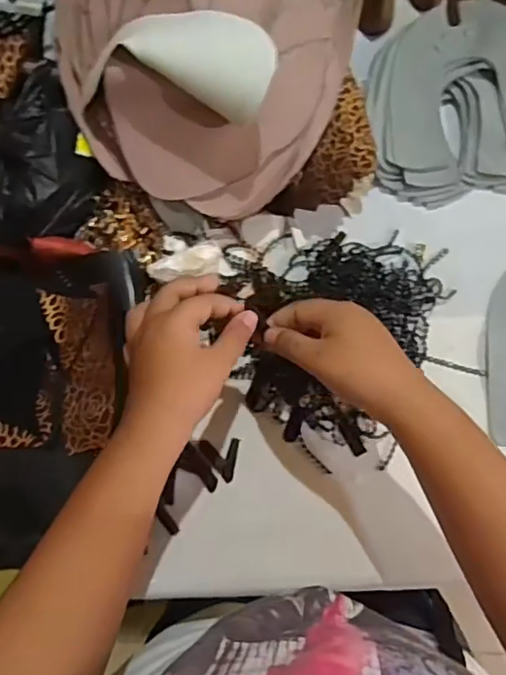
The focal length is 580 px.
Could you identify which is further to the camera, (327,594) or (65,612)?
(327,594)

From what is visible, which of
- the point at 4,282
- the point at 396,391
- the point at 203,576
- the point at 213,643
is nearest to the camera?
the point at 213,643

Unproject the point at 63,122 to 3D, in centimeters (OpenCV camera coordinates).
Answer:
(-15.3, -17.3, 47.3)

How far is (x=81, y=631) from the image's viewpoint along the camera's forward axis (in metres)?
0.309

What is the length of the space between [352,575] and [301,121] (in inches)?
14.25

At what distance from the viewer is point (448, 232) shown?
54.2 centimetres

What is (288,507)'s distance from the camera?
18.57 inches

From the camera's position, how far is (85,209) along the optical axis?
20.19 inches

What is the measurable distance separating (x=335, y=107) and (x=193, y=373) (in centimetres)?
27.6

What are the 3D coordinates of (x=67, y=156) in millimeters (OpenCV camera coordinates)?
(-150, -146, 473)

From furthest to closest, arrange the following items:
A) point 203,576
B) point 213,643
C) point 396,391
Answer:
point 203,576 > point 396,391 > point 213,643

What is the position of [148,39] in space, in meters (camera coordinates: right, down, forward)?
(-0.072, -0.204, 0.404)

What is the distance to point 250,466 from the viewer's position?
478mm

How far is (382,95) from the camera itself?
55.8 cm

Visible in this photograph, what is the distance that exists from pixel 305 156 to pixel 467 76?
0.663 ft

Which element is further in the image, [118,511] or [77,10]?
[77,10]

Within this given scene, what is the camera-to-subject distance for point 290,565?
18.17 inches

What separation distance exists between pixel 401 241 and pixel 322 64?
0.166 meters

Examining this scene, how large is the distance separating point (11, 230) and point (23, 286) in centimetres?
4.8

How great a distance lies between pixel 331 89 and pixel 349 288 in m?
0.163

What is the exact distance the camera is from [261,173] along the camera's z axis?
0.474 metres

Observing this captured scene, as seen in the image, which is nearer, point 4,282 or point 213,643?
point 213,643

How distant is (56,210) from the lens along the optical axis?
0.481 meters
